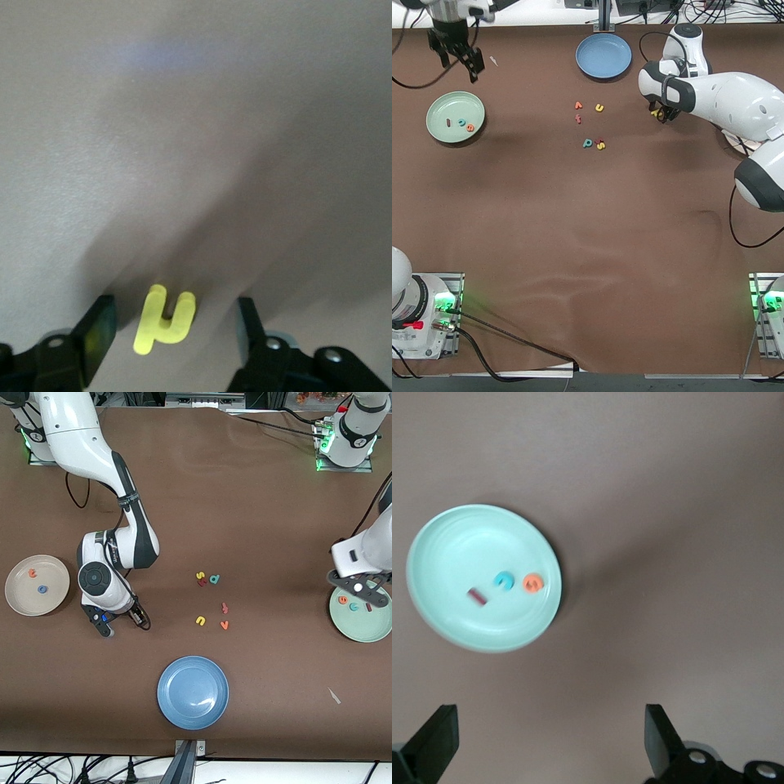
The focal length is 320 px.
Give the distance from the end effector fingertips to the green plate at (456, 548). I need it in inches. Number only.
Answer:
11.9
